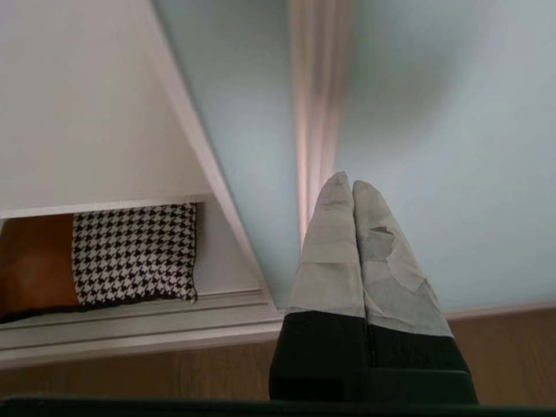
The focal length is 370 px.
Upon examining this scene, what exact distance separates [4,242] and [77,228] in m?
0.149

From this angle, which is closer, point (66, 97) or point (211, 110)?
point (211, 110)

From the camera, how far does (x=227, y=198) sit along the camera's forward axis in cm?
31.9

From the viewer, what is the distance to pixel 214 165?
277mm

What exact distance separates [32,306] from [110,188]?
1.619ft

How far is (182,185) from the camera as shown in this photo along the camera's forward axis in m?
0.434

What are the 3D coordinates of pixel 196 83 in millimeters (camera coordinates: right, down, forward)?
(-44, -68, 207)

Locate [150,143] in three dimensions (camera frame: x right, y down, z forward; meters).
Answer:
(-0.151, -0.078, 0.463)

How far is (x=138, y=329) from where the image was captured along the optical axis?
82.8cm

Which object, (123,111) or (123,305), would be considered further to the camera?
(123,305)

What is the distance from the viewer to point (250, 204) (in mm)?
348

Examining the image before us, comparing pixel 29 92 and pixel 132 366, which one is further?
pixel 132 366

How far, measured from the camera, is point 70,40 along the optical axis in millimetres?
550

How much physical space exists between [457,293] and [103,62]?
0.737m

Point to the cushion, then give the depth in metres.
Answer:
(87, 260), 0.764 metres

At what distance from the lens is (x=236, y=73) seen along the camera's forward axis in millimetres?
200

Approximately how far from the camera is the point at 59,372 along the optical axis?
86.5cm

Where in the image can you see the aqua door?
(492,162)

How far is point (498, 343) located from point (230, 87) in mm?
944
